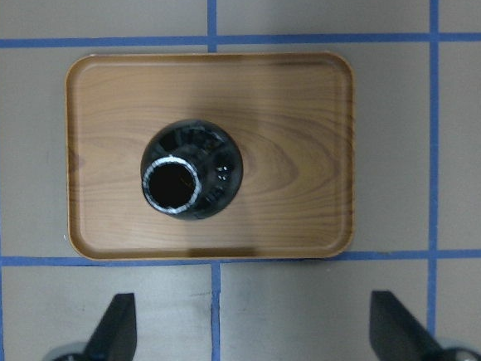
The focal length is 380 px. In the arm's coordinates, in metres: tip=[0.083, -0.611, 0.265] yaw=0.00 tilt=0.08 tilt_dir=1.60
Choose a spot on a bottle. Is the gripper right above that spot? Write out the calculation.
Bottle: pixel (191, 163)
Spot straight below the gripper: (232, 208)
Offset right in the image ≈ -0.030 m
Offset up in the image ≈ 0.056 m
Image right, in the arm's axes = (cos(yaw), sin(yaw)) = (cos(0.00), sin(0.00)) = (1.000, 0.000)
Image up, in the arm's axes = (-sin(yaw), cos(yaw)) = (0.000, 1.000)
Move = offset right × image right + offset up × image up = -0.030 × (1.000, 0.000) + 0.056 × (0.000, 1.000) = (-0.030, 0.056) m
Goal = tip + move = (0.083, -0.611) + (-0.030, 0.056) = (0.053, -0.555) m
Length of the move = √((-0.030)² + 0.056²) = 0.064 m
Lined up (within 0.02 m)? 0.064 ≥ 0.02, so no
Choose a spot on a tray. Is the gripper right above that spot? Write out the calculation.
Tray: pixel (283, 105)
Spot straight below the gripper: (232, 208)
Offset right in the image ≈ 0.056 m
Offset up in the image ≈ 0.113 m
Image right, in the arm's axes = (cos(yaw), sin(yaw)) = (cos(0.00), sin(0.00)) = (1.000, 0.000)
Image up, in the arm's axes = (-sin(yaw), cos(yaw)) = (0.000, 1.000)
Move = offset right × image right + offset up × image up = 0.056 × (1.000, 0.000) + 0.113 × (0.000, 1.000) = (0.056, 0.113) m
Goal = tip + move = (0.083, -0.611) + (0.056, 0.113) = (0.139, -0.498) m
Length of the move = √(0.056² + 0.113²) = 0.126 m
Lined up (within 0.02 m)? 0.126 ≥ 0.02, so no
